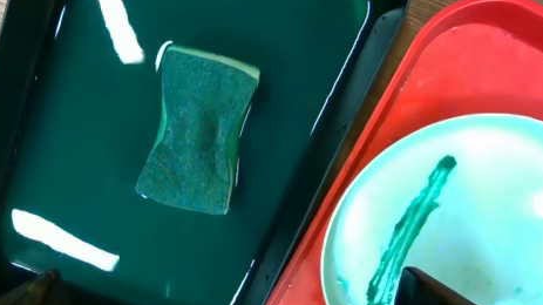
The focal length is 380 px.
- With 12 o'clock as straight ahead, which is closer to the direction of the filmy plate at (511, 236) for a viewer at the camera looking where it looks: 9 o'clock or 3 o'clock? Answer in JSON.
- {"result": "3 o'clock"}
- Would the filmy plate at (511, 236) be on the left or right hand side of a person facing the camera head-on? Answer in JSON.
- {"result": "left"}
